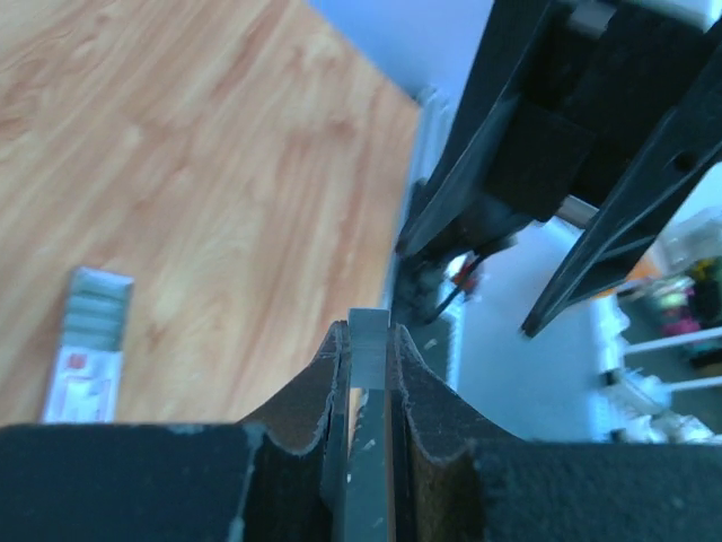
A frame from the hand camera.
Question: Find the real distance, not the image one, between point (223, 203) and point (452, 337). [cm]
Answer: 32.0 cm

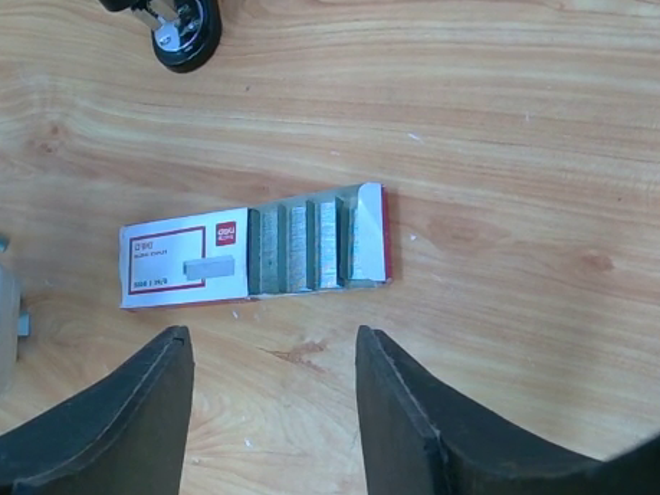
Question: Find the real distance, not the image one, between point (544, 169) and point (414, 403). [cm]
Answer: 15.3 cm

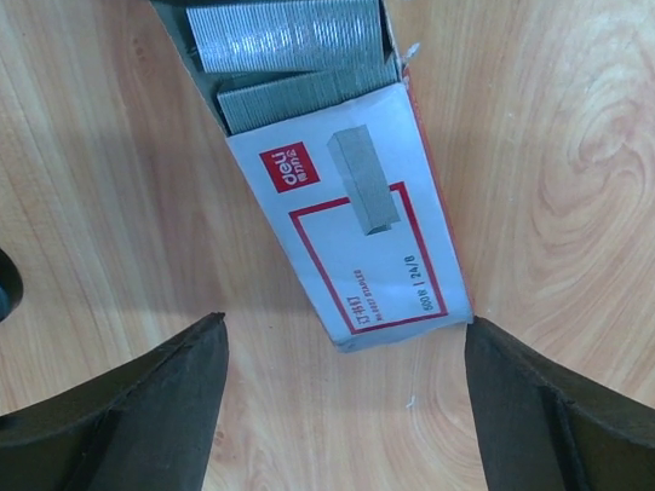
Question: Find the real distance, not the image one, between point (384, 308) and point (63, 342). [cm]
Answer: 10.8 cm

